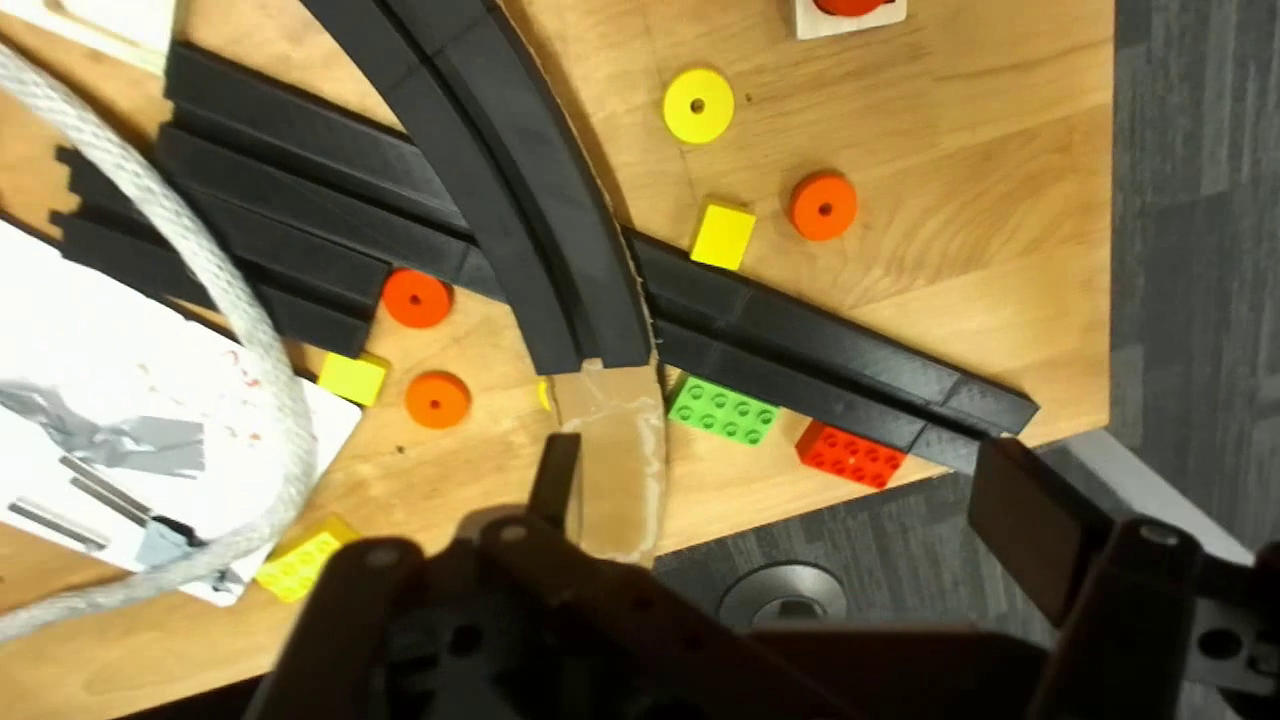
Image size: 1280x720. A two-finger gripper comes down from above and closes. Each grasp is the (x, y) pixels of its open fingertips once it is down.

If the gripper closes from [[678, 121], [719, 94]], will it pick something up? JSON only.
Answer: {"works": false, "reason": "too_narrow"}

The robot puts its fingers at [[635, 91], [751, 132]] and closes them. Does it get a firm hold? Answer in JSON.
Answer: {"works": true}

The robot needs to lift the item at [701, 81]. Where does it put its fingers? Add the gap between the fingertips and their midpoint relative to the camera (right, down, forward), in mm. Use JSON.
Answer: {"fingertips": [[666, 155], [722, 51]], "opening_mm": 57, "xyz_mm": [26, -134, 379]}

